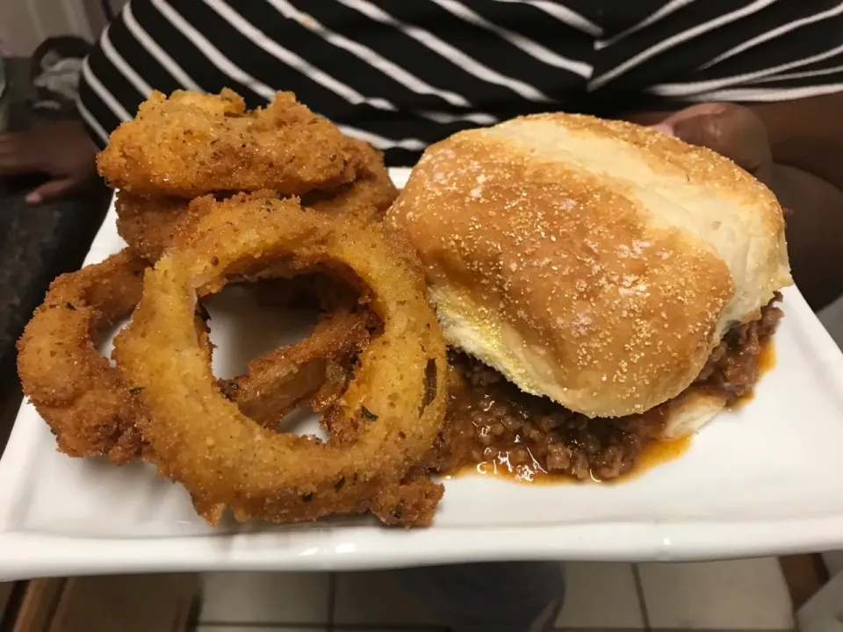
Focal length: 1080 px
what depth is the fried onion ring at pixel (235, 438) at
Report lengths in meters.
Its depth is about 0.264 m.
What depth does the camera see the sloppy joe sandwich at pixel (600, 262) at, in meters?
The camera is 0.287 m from the sloppy joe sandwich at pixel (600, 262).
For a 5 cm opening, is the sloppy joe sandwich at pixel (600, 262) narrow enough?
No
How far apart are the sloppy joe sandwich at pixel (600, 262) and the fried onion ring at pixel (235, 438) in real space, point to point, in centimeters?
It's about 10.5 cm.
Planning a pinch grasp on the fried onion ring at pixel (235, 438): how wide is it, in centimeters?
Around 8.2 cm, I'd say.
